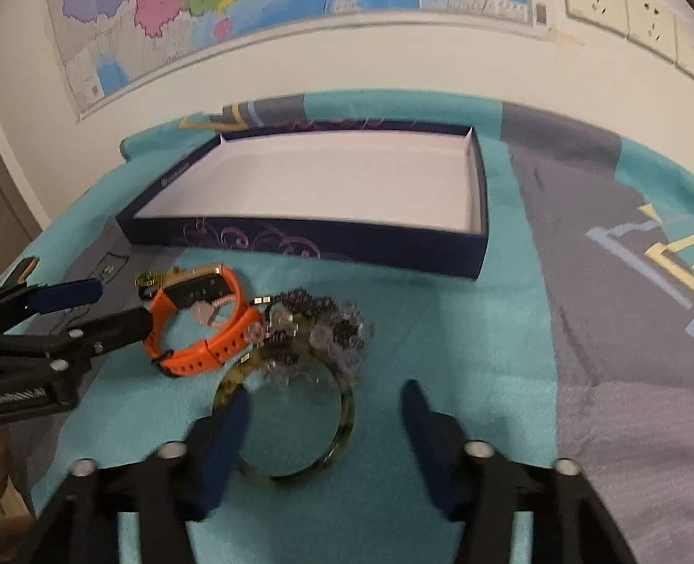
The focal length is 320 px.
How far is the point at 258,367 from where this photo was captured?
0.140 meters

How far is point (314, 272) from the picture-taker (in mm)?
188

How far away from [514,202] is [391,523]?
231mm

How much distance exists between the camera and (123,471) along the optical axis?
56 millimetres

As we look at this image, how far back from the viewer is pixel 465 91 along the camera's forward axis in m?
0.321

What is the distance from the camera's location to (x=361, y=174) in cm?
26.6

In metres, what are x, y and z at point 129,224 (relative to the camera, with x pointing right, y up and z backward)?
(-0.187, 0.055, -0.226)

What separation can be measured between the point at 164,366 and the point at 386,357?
112mm

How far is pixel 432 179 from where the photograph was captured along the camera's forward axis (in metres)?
0.251

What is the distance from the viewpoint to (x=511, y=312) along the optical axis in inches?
5.92

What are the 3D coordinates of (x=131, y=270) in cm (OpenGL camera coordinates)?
(-17.9, 1.3, -22.0)

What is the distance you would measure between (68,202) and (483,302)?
125.3 cm

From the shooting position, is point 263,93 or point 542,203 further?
point 263,93

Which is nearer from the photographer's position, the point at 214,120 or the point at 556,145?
the point at 556,145

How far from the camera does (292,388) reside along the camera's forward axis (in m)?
0.136

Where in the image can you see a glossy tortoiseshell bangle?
[291,418]

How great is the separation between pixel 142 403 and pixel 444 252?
0.594 ft

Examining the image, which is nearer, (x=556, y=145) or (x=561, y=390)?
(x=561, y=390)
